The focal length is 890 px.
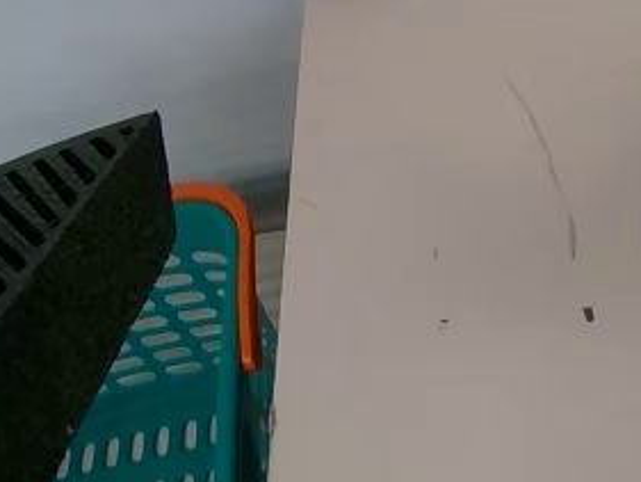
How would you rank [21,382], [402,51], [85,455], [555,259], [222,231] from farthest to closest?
[85,455], [222,231], [402,51], [555,259], [21,382]

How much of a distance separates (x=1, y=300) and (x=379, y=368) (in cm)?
27.6

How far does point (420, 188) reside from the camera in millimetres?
404

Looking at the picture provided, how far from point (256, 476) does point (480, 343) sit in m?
0.12

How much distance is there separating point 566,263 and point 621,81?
0.10 metres

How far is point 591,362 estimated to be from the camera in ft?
1.11

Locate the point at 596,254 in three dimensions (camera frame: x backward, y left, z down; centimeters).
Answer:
(-35.9, -11.3, 0.6)

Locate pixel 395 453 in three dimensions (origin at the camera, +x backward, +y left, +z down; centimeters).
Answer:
(-34.6, -2.9, 7.9)

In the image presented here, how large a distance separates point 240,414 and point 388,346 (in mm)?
78

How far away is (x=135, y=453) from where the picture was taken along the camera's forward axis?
0.65 m

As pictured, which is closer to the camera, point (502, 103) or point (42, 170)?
point (42, 170)

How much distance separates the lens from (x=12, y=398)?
0.328ft

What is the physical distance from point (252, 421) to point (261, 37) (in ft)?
0.93

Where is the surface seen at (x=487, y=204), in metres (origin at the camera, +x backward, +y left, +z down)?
(-0.388, -0.073, -0.016)

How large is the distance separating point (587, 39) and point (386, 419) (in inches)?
8.07

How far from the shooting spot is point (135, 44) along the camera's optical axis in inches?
24.09

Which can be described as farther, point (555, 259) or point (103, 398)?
point (103, 398)

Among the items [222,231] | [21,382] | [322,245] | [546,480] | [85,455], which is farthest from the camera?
[85,455]

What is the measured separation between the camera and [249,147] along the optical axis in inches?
27.75

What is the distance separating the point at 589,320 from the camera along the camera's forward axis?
34.5 centimetres

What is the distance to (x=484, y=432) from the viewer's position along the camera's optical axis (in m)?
0.34

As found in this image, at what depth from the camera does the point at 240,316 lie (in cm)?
42.8

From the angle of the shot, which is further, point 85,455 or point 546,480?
point 85,455
